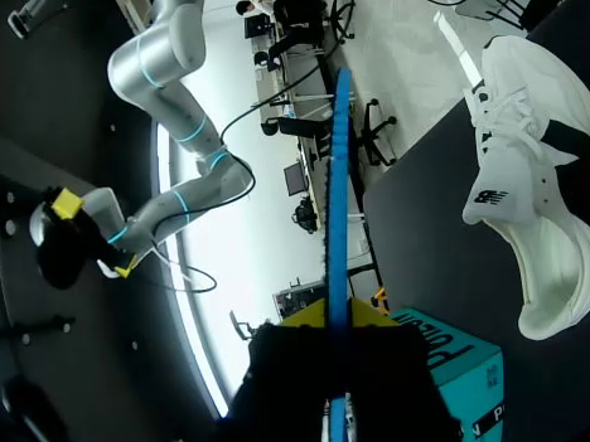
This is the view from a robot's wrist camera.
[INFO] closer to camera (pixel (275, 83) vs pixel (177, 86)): pixel (177, 86)
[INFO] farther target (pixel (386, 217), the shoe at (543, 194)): pixel (386, 217)
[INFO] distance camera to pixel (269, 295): 11 feet
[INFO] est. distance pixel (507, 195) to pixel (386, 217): 2 feet
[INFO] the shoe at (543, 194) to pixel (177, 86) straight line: 2 feet
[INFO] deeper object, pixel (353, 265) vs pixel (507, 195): pixel (353, 265)
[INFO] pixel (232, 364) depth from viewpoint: 10 feet
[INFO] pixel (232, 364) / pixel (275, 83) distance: 13 feet
